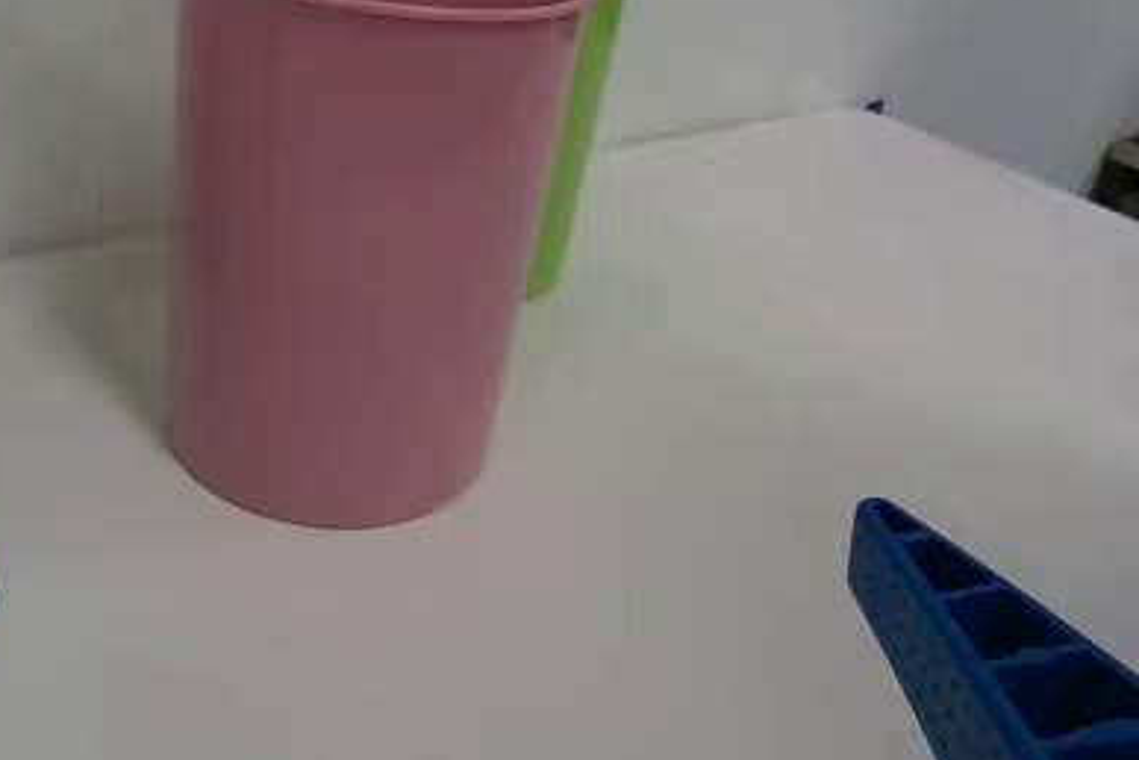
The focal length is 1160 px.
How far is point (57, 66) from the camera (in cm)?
60.3
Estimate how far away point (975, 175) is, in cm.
98.7
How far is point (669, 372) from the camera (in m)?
0.616
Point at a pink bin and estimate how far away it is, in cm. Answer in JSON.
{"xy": [366, 157], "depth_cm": 39.5}
